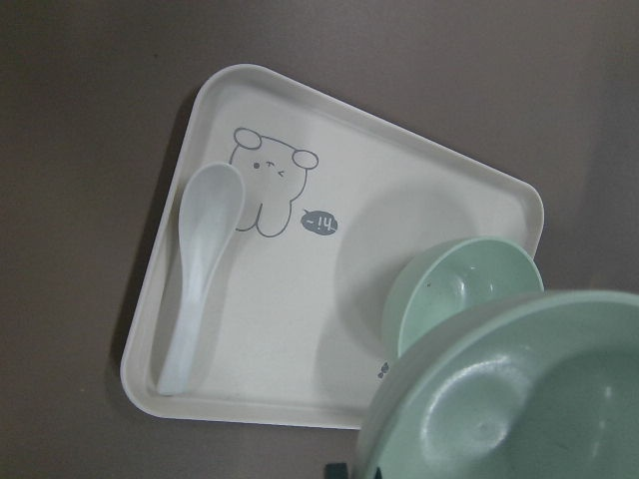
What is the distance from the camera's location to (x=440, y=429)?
0.647ft

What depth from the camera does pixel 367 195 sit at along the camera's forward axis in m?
0.333

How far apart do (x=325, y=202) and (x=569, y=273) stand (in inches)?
10.81

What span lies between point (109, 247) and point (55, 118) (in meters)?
0.074

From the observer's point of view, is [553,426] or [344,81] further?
[344,81]

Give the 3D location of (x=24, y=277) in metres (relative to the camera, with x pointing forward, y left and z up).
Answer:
(0.249, 0.159, -0.019)

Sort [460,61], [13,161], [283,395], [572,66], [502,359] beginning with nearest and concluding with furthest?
[502,359], [13,161], [283,395], [460,61], [572,66]

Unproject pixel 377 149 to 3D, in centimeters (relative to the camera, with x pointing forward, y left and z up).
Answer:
(33.0, -4.1, 6.6)

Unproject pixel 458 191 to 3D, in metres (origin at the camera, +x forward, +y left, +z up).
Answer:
(0.369, -0.110, 0.041)

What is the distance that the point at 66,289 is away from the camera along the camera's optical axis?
0.258 meters

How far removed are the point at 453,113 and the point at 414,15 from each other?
0.076 m

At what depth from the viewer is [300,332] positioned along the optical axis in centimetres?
32.5

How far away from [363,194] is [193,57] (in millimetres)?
142

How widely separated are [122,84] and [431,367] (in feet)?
0.721

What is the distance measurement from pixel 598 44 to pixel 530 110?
10.1 cm

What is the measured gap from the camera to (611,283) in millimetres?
479

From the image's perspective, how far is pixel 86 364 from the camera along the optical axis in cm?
26.8

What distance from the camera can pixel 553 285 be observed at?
440mm

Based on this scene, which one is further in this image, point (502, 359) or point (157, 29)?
point (157, 29)

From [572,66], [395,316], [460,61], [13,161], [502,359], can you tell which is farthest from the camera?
[572,66]

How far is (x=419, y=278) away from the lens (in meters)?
0.297

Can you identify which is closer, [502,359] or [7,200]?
[502,359]

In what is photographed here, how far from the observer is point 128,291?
0.273 meters
